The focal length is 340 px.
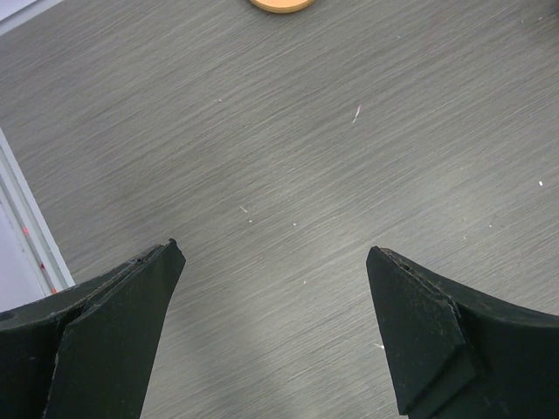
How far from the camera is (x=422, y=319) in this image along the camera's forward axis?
0.096 meters

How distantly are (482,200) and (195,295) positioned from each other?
37.8cm

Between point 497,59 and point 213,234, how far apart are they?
419mm

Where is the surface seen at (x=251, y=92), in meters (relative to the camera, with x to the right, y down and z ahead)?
(-0.037, -0.154, 0.442)

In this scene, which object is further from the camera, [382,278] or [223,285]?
[223,285]

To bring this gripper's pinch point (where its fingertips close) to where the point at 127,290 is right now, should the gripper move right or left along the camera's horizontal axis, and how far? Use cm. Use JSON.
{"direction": "left", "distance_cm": 4.2}

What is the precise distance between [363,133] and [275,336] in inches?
10.96

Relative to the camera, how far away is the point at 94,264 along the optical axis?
17.50 inches

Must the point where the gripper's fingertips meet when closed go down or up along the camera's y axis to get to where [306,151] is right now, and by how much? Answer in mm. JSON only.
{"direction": "up", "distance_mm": 94}

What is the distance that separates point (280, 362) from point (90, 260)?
0.279 meters

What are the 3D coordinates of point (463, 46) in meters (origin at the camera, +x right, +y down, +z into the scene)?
(0.231, -0.208, 0.428)

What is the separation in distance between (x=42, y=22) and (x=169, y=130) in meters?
0.238

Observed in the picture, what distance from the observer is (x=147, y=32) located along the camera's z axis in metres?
0.453

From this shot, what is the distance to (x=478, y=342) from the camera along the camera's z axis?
0.233ft

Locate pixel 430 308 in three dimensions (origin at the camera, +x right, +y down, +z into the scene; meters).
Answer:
(0.040, 0.026, 0.091)

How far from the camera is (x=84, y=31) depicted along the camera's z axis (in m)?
0.459

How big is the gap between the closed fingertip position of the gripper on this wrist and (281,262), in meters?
0.285

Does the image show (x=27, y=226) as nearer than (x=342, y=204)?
No

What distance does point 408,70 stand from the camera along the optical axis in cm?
43.1

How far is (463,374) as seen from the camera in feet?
0.251

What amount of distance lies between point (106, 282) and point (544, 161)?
499 millimetres

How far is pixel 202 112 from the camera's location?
44.4 cm

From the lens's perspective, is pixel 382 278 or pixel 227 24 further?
pixel 227 24

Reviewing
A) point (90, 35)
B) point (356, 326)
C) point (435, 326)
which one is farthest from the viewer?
point (90, 35)

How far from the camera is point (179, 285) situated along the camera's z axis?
1.434 ft

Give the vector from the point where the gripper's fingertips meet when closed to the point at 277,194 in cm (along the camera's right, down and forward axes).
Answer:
(0.0, -4.0, 28.5)

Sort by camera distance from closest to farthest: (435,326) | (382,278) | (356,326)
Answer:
(435,326) → (382,278) → (356,326)
